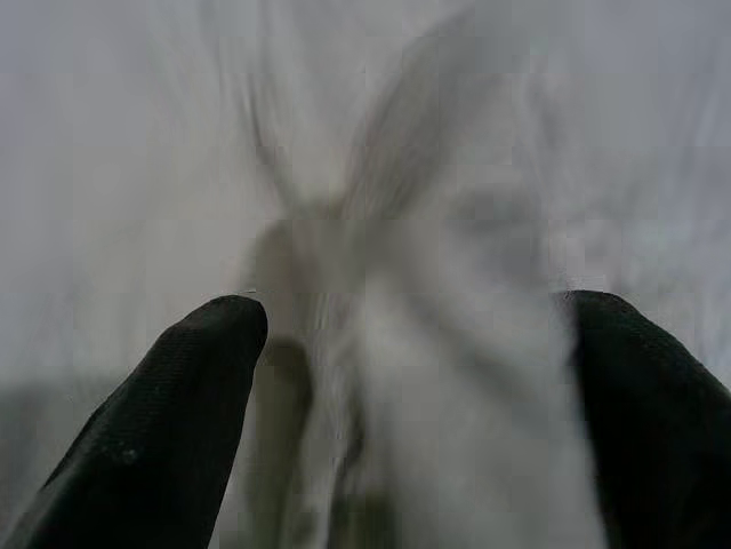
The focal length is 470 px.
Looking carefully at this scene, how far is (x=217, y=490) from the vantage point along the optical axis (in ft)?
0.255

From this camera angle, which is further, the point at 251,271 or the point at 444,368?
the point at 251,271

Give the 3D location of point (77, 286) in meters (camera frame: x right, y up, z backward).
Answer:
(-0.075, -0.004, -0.119)

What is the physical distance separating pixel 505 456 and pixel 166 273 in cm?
9.7

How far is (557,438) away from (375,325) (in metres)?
0.034

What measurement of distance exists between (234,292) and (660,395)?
3.86 inches

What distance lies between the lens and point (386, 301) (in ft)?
0.268

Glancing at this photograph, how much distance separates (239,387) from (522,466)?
50 mm

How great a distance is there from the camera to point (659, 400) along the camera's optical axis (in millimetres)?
64

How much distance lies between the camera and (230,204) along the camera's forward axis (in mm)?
132

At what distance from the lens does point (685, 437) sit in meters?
0.060

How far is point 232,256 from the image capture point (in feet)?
0.420

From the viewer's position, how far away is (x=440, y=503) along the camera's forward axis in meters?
0.064

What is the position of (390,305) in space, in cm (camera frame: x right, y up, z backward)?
(0.4, -0.6, -8.1)

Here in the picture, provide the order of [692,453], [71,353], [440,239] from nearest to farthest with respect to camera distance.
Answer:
[692,453], [440,239], [71,353]

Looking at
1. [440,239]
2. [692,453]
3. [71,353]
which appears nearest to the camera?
[692,453]

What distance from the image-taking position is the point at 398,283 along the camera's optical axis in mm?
81

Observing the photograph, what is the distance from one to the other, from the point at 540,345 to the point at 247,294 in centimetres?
7.8

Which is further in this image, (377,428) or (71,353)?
(71,353)

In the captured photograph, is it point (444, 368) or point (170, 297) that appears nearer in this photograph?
point (444, 368)

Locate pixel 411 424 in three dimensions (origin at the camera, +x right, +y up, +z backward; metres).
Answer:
(0.007, -0.024, -0.072)

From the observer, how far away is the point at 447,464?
6.7 cm

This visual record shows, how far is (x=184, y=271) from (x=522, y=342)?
3.60 inches
